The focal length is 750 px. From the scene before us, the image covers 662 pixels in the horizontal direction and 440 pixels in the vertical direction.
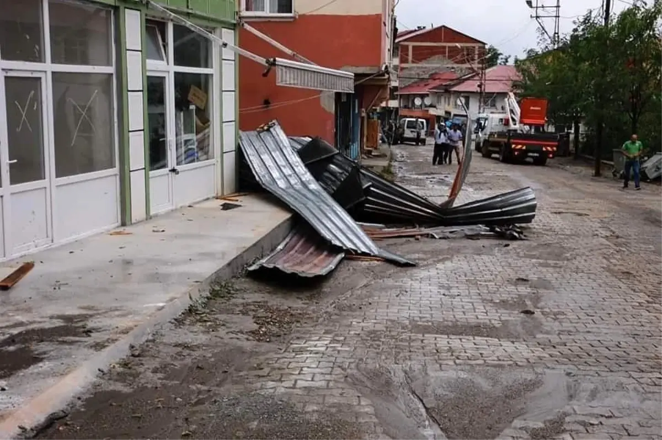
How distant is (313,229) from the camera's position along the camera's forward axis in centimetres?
1077

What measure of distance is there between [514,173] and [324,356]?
23.4 meters

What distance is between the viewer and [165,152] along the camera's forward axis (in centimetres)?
1139

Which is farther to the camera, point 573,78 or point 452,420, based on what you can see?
point 573,78

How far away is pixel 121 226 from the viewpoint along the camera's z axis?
10.0 meters

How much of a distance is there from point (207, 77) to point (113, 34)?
3148 millimetres

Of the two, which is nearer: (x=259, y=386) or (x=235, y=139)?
(x=259, y=386)

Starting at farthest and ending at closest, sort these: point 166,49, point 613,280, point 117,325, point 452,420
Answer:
point 166,49 → point 613,280 → point 117,325 → point 452,420

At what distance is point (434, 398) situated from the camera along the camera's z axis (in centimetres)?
509

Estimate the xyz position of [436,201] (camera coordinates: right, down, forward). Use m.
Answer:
(2.51, -0.43, 17.94)

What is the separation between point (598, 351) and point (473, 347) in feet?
3.47

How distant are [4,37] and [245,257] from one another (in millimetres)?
3481

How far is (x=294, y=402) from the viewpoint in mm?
4844

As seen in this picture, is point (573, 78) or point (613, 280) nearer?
point (613, 280)

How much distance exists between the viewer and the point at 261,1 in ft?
63.3

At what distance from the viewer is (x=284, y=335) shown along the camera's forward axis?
6.59m

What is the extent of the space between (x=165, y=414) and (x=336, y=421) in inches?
41.1

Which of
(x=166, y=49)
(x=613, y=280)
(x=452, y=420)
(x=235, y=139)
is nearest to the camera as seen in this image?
(x=452, y=420)

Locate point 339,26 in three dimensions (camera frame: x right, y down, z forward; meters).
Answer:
(0.21, -4.85, 18.91)

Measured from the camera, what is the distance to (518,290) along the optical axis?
8.88 meters

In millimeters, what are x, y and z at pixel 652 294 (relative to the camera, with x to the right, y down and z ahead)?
(3767, 871, 8805)

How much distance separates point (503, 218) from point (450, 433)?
30.0 ft

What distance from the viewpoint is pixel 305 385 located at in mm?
5184
